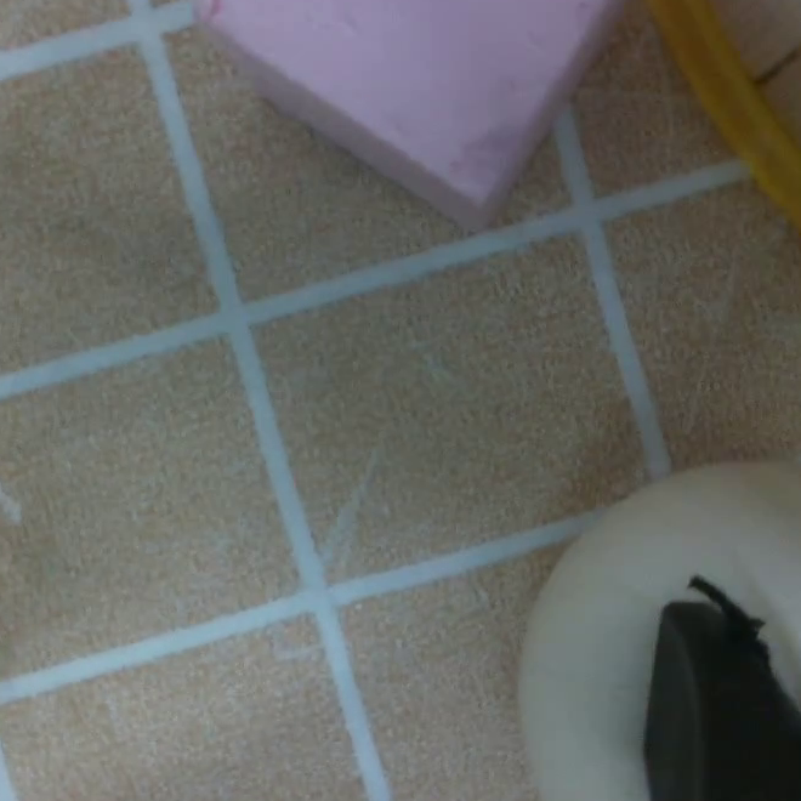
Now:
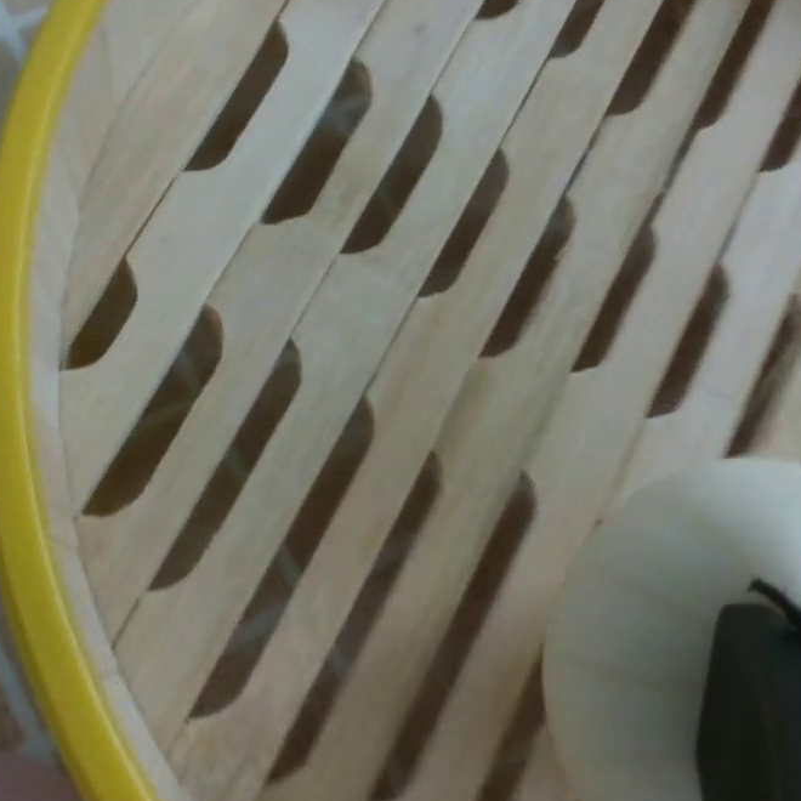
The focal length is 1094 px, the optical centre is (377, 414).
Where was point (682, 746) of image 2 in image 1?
on the gripper
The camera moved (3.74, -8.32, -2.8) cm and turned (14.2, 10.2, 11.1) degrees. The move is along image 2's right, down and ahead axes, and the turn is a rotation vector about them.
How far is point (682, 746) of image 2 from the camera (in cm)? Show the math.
Match in image 1: it moves with the camera, so can't triangulate
Depth by eye ≈ 12.6 cm
